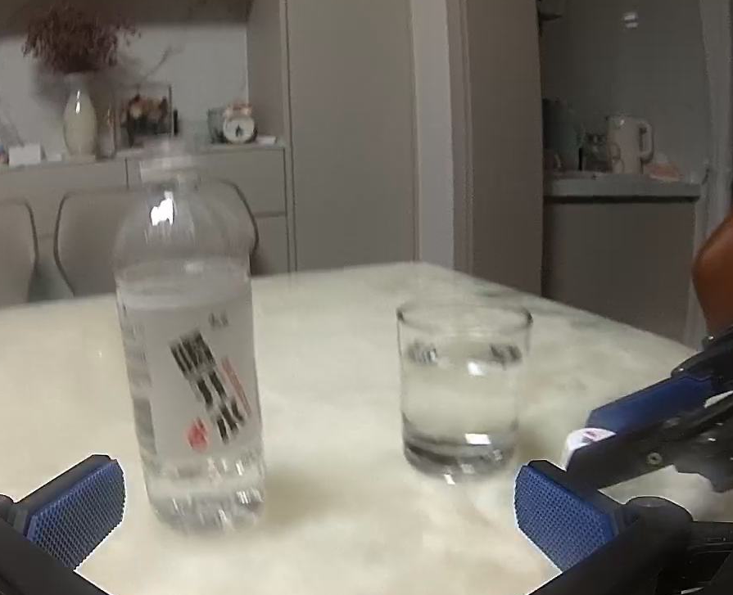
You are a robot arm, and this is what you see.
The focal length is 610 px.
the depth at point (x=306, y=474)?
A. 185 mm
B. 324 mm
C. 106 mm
B. 324 mm
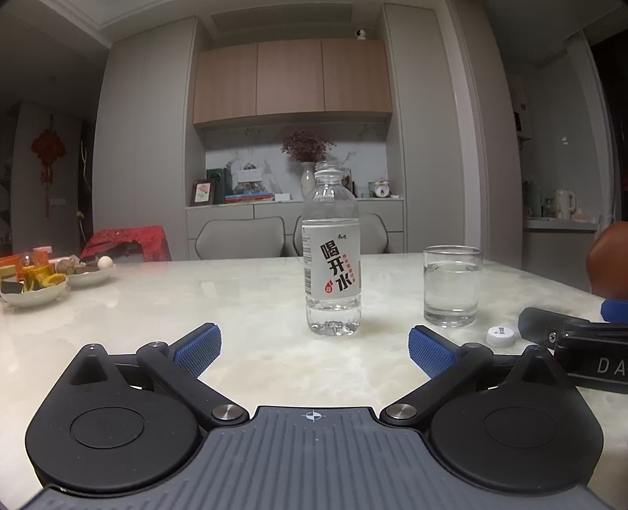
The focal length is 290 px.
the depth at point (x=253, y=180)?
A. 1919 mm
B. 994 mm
A. 1919 mm
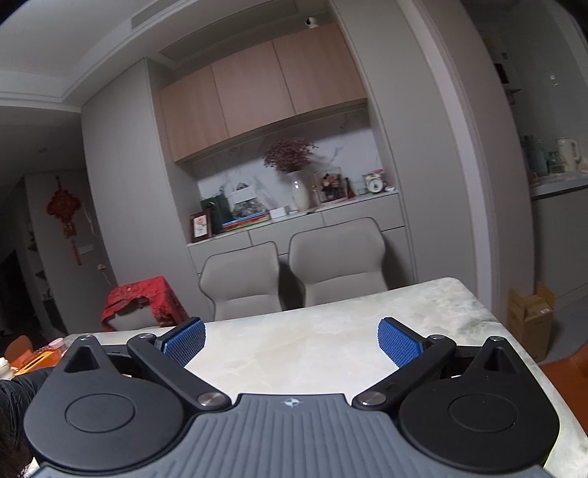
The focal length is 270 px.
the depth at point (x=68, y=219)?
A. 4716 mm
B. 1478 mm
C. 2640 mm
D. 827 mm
C. 2640 mm
